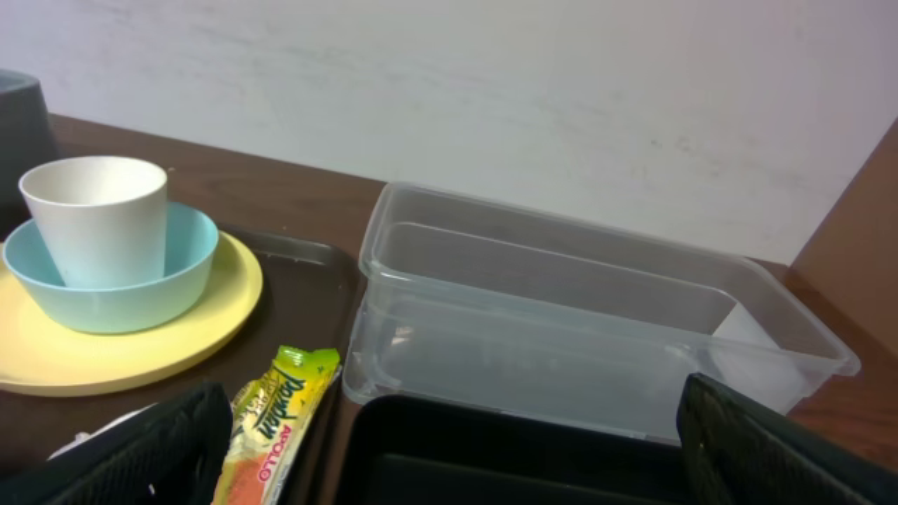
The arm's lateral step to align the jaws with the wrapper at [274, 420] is 3.6 in to the left.
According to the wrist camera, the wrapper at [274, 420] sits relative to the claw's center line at 4.4 in down.
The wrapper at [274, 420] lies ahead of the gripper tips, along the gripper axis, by 4.4 in.
